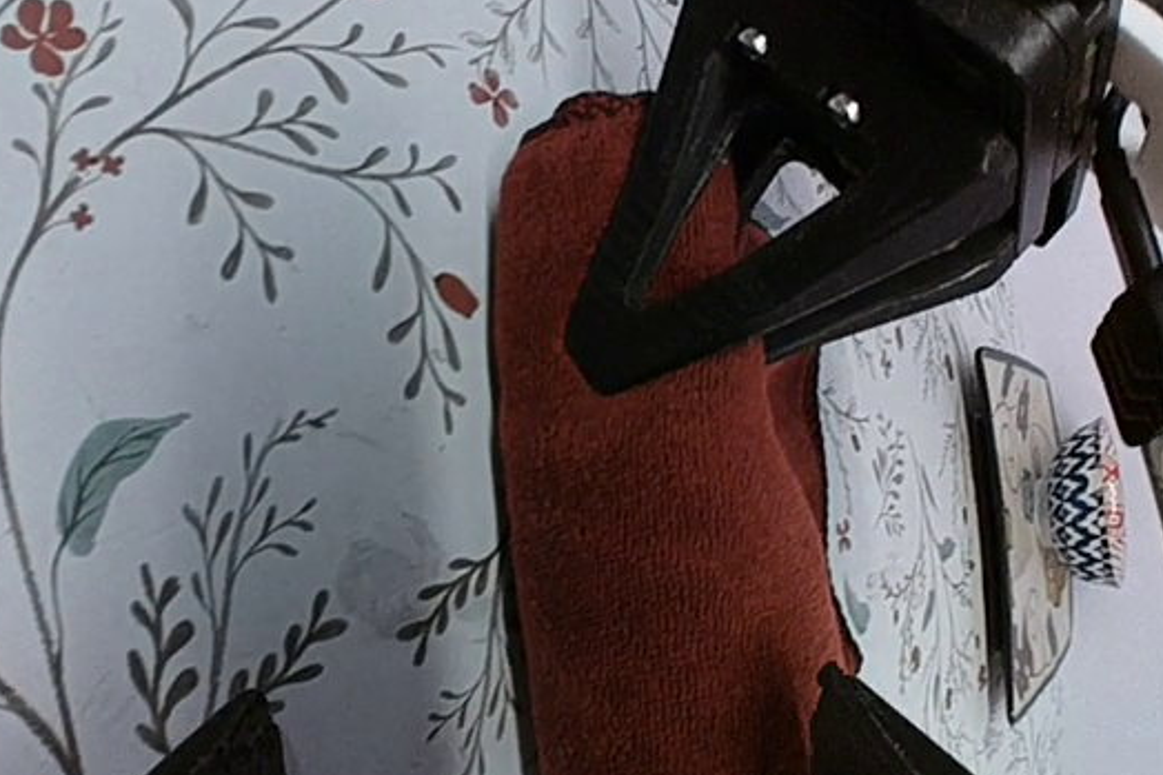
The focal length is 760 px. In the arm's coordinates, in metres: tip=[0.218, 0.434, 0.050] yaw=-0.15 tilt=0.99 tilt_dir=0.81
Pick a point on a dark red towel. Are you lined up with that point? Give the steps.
Dark red towel: pixel (664, 502)
Where the gripper would land, going straight down: (392, 691)
Error right in the picture ≈ 0.024 m
Error up in the picture ≈ 0.032 m
Picture right, in the arm's axes = (cos(yaw), sin(yaw)) = (cos(-0.15), sin(-0.15)) = (0.989, -0.149)
Picture up, in the arm's axes = (-sin(yaw), cos(yaw)) = (0.149, 0.989)
Move = error right · picture right + error up · picture up = 0.024 · (0.989, -0.149) + 0.032 · (0.149, 0.989) = (0.029, 0.028) m
New position = tip + move = (0.218, 0.434) + (0.029, 0.028) = (0.247, 0.462) m
Distance to move = √(0.029² + 0.028²) = 0.040 m
Lined up (within 0.02 m)? 0.040 ≥ 0.02, so no
